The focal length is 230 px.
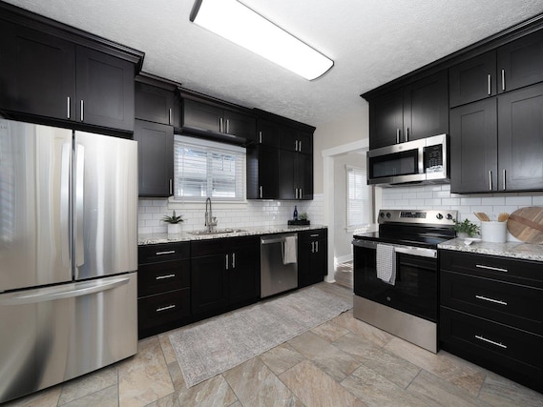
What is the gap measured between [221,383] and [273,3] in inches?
109

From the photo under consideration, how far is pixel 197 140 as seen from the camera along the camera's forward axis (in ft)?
10.5

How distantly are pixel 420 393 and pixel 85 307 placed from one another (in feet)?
8.09

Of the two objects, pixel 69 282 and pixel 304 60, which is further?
pixel 304 60

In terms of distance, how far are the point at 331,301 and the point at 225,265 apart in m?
1.50

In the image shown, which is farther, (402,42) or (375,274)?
(375,274)

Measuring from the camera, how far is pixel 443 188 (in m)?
2.59

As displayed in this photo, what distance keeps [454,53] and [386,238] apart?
1854 mm

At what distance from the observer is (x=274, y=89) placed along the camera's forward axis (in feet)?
9.31

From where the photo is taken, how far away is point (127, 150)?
1.86 meters

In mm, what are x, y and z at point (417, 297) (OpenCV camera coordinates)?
(1333, 865, 2138)

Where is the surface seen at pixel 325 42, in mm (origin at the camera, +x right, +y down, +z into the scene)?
(471, -1410, 2033)

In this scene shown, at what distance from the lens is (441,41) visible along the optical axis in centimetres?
205

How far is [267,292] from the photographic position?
3111mm

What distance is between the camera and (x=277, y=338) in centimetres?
227

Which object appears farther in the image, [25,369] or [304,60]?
[304,60]

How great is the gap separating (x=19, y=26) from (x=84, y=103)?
60 cm

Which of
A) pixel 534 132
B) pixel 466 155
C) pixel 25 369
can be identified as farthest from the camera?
pixel 466 155

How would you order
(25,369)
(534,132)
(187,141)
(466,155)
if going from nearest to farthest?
1. (25,369)
2. (534,132)
3. (466,155)
4. (187,141)

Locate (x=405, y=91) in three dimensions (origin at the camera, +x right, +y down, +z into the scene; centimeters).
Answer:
(148, -126, 260)

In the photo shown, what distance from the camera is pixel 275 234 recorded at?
3.19 m

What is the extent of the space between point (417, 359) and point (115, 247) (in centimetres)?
263

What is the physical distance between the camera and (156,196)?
2655 millimetres
